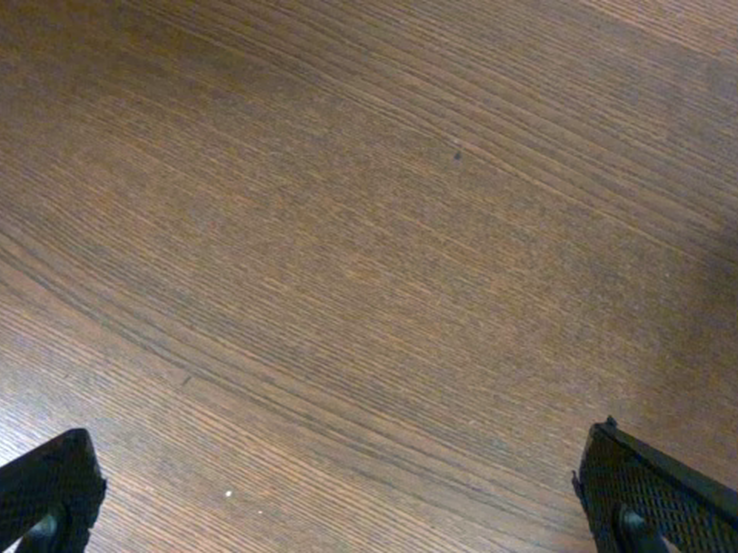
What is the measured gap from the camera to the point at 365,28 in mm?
273

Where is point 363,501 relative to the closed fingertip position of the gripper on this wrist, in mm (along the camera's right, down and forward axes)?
(3, 76, 147)

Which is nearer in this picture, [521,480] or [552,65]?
[521,480]

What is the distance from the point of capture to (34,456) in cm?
7.7

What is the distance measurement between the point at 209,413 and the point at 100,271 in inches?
3.71

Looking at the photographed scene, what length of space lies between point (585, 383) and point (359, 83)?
193 mm

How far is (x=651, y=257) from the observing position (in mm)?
259

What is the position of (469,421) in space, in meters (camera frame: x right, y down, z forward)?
(0.049, 0.071, 0.248)

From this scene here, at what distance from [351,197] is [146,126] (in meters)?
0.118

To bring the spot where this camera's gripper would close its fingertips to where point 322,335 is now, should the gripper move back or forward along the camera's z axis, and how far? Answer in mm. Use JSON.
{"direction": "forward", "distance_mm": 157}

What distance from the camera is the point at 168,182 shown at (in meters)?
0.260

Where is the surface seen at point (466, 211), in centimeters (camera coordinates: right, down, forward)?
(5.0, -3.4, 26.1)

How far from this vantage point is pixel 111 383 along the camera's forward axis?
247 millimetres

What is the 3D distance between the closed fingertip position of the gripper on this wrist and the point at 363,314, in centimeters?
15.9

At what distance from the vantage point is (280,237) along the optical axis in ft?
0.844

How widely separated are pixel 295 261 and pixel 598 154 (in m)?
0.167

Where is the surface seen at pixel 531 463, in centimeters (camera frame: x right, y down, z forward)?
(7.8, 9.1, 24.6)

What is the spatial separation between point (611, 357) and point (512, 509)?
8.9 centimetres

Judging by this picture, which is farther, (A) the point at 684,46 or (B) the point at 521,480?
(A) the point at 684,46

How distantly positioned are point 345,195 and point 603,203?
0.436 feet

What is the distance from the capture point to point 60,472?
80mm

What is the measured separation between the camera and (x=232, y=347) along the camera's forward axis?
0.821 feet

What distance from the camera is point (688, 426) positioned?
249 mm

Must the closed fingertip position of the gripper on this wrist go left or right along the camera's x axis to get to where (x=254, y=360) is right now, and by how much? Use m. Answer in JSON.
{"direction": "left", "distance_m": 0.052}

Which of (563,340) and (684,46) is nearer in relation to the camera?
(563,340)
